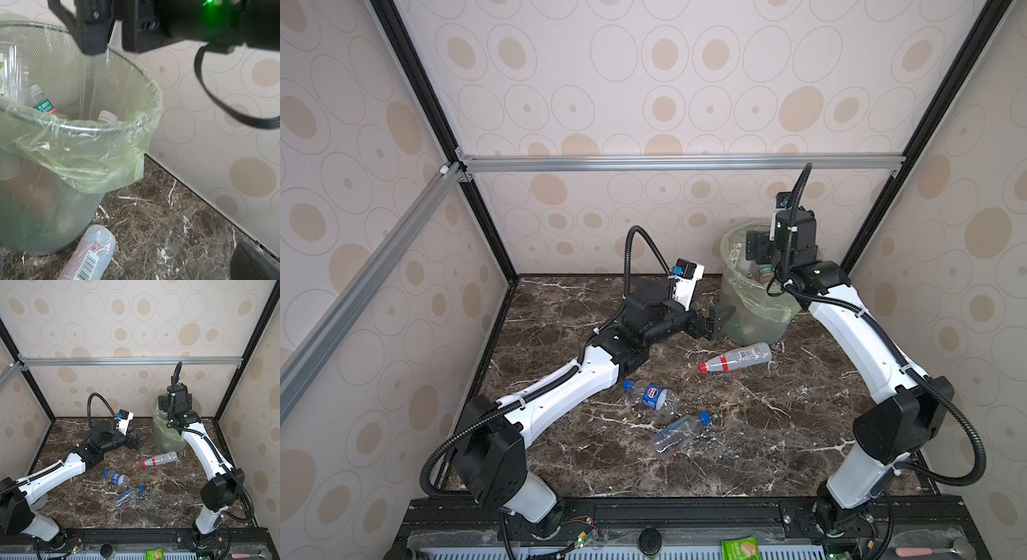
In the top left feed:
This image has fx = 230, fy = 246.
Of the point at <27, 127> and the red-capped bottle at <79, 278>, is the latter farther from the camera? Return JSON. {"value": true}
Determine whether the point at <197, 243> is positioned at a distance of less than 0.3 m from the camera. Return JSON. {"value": false}
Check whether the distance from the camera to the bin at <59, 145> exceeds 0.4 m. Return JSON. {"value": false}
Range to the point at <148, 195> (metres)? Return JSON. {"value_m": 0.581}
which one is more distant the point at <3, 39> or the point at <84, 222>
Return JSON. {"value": "point at <84, 222>"}
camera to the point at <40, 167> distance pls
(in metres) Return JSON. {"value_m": 0.252}
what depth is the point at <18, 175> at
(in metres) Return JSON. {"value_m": 0.264}
